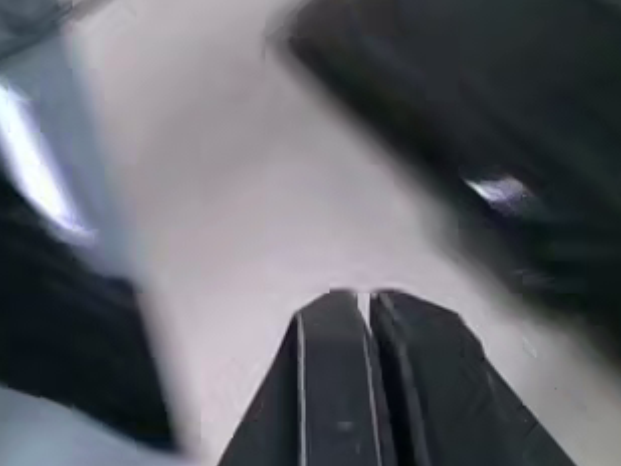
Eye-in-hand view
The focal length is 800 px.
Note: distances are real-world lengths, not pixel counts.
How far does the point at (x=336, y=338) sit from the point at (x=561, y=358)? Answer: 9.3 centimeters.
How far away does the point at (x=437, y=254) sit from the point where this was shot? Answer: 18.3 centimeters.
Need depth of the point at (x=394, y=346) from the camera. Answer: 7.7 centimeters.
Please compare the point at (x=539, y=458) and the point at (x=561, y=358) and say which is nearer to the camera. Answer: The point at (x=539, y=458).
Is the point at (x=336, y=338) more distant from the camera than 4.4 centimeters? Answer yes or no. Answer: Yes.
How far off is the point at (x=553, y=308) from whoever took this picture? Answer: 16.1 centimeters.
